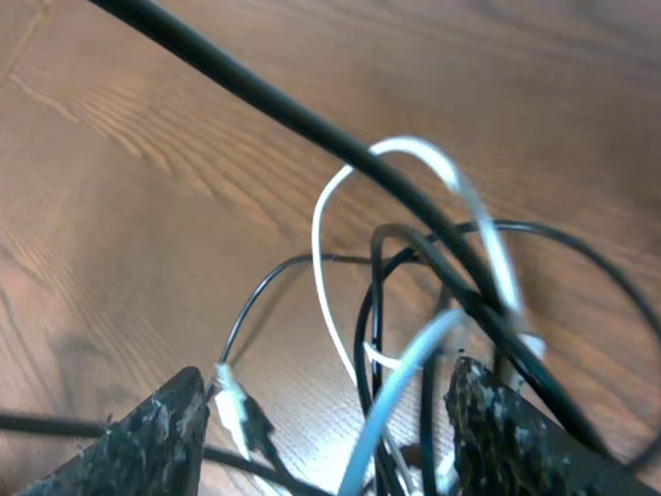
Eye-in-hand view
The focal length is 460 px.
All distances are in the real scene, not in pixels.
[request] how far is it the point at (436, 77) to the point at (3, 25)
[reply] roughly 29.4 inches
[request] how far is it the point at (87, 77) to the point at (354, 257)
[reply] roughly 19.7 inches
[request] how far is it the point at (603, 344) to the point at (106, 354)
[reply] roughly 16.1 inches
